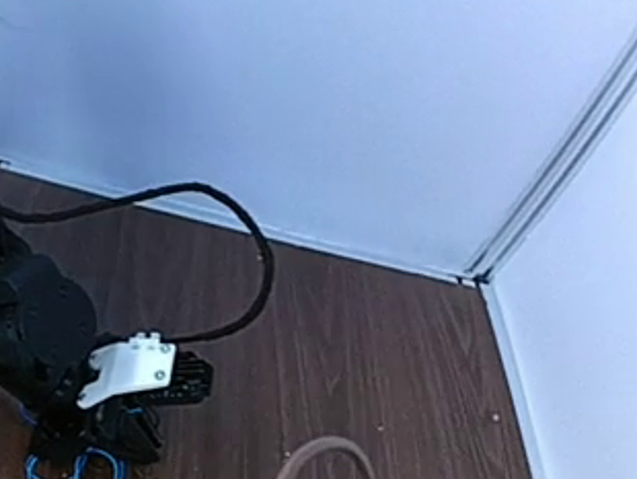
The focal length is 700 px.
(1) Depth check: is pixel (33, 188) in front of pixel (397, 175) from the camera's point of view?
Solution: yep
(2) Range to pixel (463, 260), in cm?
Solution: 95.5
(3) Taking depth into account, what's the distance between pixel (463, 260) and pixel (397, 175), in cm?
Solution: 18.9
